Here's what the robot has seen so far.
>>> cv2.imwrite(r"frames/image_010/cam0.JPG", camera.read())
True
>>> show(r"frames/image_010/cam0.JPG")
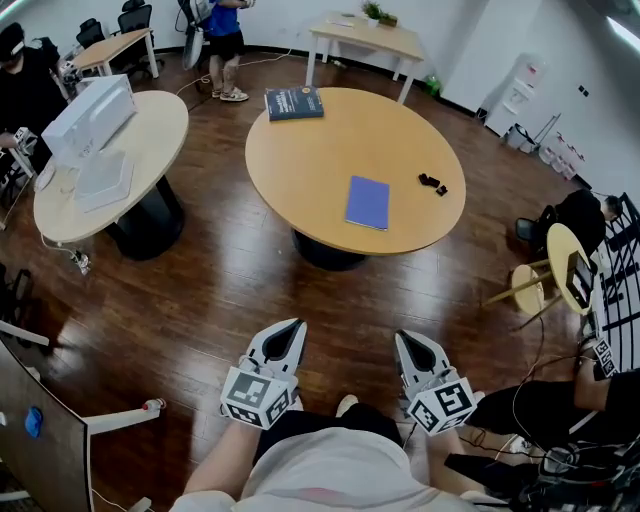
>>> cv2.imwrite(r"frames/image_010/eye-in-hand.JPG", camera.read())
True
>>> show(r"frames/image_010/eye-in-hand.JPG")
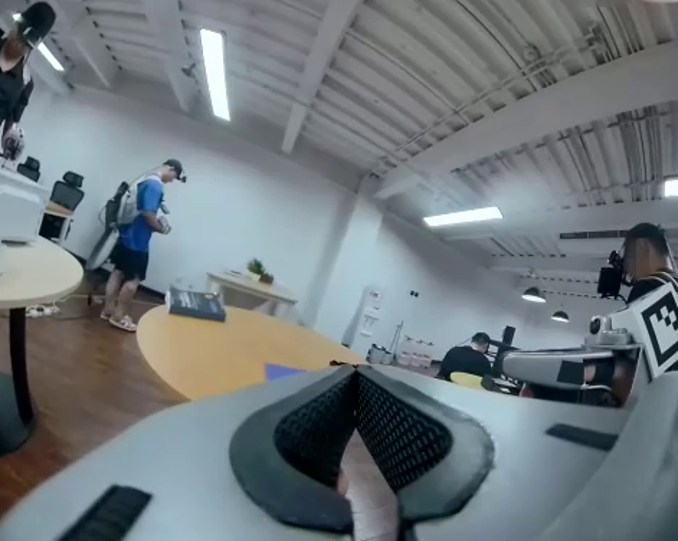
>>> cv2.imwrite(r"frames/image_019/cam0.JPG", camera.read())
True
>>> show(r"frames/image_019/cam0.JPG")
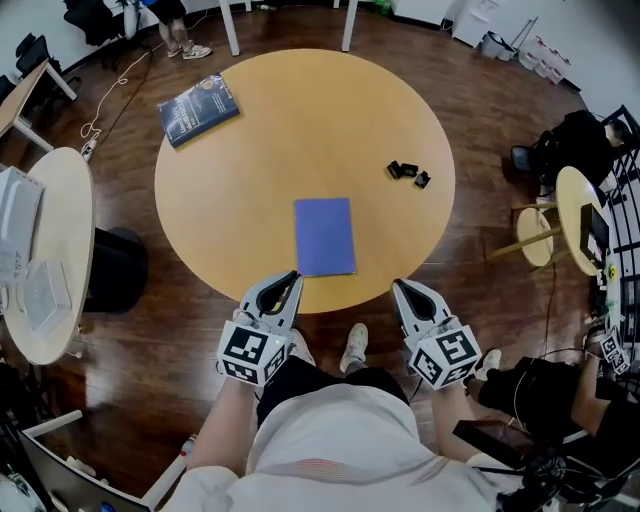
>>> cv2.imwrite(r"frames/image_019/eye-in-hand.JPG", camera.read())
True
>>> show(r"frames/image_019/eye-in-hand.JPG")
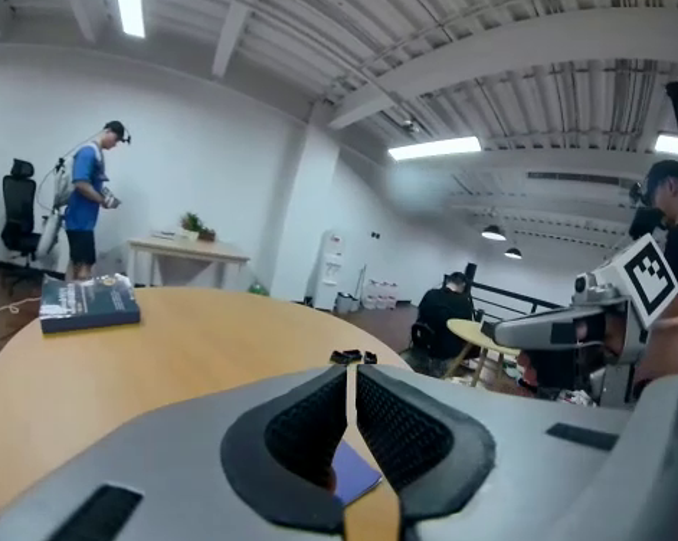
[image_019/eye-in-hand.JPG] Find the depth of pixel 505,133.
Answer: 2.06 metres
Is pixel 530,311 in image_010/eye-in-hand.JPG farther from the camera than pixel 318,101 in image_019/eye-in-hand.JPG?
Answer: yep
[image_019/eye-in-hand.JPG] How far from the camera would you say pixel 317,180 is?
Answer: 2.84 metres
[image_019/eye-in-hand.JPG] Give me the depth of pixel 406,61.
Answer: 1.55 metres
